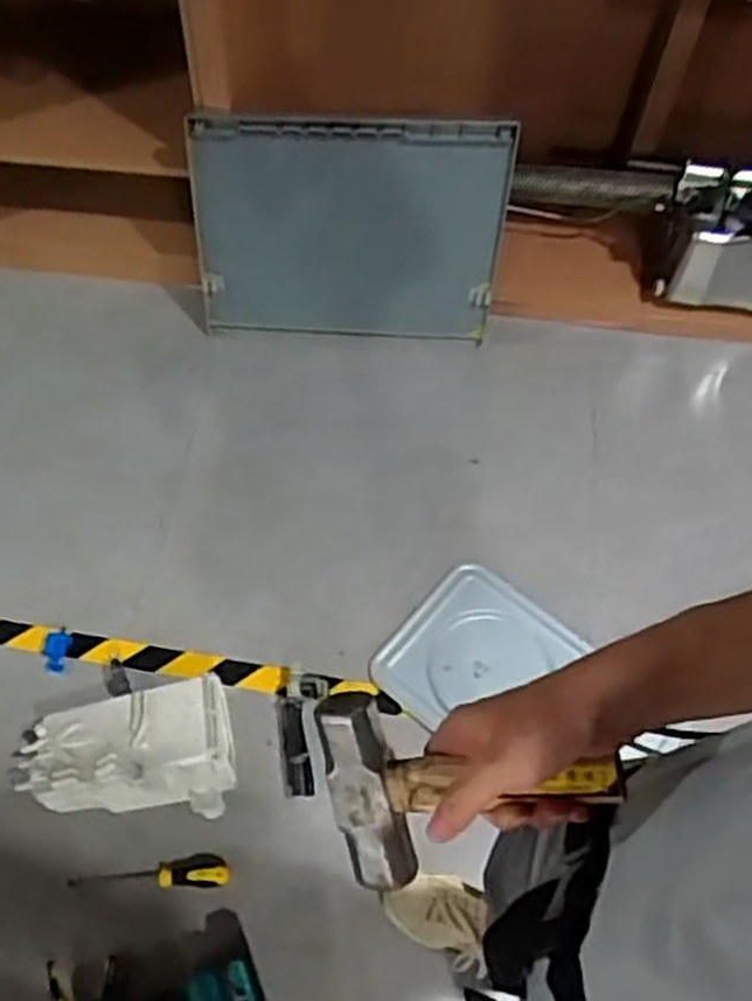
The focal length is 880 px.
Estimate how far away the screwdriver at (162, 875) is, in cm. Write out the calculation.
Edge pixels: (70, 879), (230, 879)
Real size across the view ≈ 24.7 cm
Apparent size = 230 - 70 = 160 px
Distance from the camera = focal length · real size / apparent size = 880 · 24.7 / 160 = 135.8 cm
